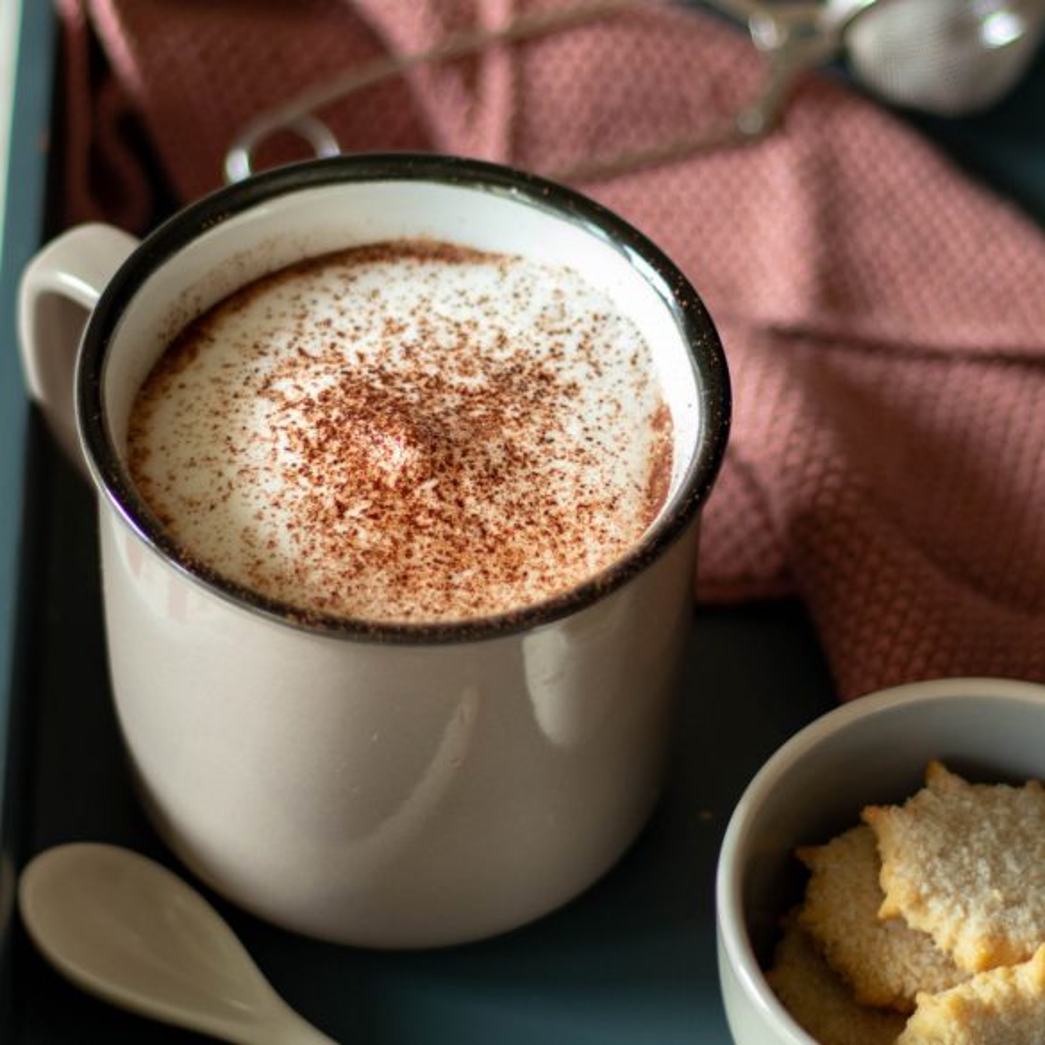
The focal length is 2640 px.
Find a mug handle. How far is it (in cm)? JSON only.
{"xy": [65, 318], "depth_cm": 39.4}
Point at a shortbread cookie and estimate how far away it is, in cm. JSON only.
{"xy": [863, 931], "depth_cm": 35.2}
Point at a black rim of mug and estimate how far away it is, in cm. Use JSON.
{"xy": [442, 175], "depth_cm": 37.5}
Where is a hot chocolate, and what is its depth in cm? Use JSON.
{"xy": [408, 434], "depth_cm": 35.0}
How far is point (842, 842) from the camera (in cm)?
36.6
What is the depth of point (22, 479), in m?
0.401
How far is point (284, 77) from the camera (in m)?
0.477
